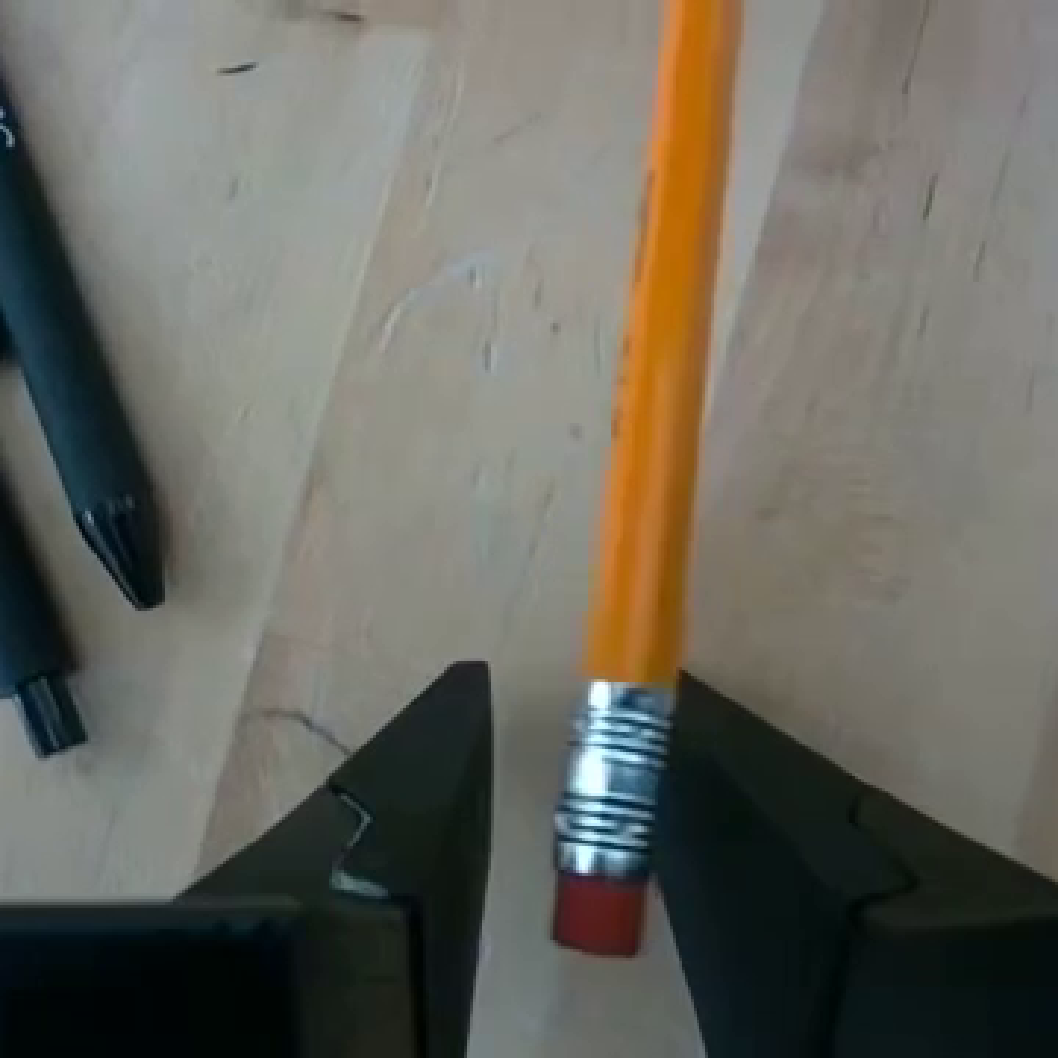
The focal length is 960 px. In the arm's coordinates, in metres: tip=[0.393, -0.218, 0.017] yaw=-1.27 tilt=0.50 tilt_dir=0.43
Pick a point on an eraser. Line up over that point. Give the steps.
Eraser: pixel (601, 915)
Spot straight below the gripper: (565, 702)
Error right in the image ≈ 0.003 m
Error up in the image ≈ -0.017 m
Image right, in the arm's axes = (cos(yaw), sin(yaw)) = (cos(-1.27), sin(-1.27)) = (0.296, -0.955)
Image up, in the arm's axes = (-sin(yaw), cos(yaw)) = (0.955, 0.296)
Move = error right * image right + error up * image up = 0.003 * (0.296, -0.955) + (-0.017) * (0.955, 0.296) = (-0.015, -0.008) m
New position = tip + move = (0.393, -0.218) + (-0.015, -0.008) = (0.378, -0.226) m
Length of the move = sqrt((-0.015)^2 + (-0.008)^2) = 0.017 m
Lined up before the move (within 0.02 m)? 0.017 < 0.02, so yes
